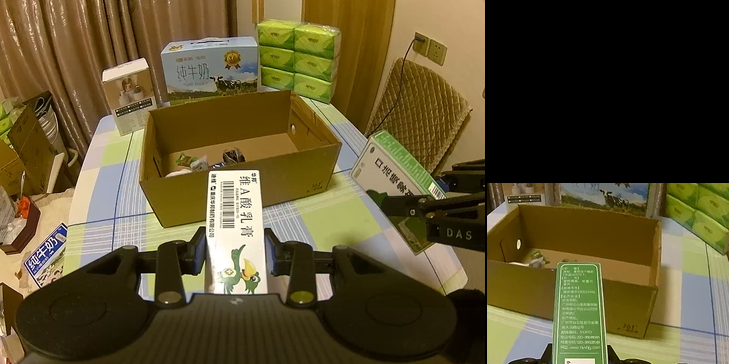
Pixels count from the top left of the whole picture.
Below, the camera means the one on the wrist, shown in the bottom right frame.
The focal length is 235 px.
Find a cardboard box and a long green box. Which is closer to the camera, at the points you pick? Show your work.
Cardboard box: pixel (529, 290), depth ≈ 40.1 cm
Long green box: pixel (580, 328), depth ≈ 12.0 cm
Compare the depths: 12.0 < 40.1
Closer: long green box
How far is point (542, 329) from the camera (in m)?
0.438
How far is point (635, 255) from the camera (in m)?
0.541
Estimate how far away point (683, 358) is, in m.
0.377
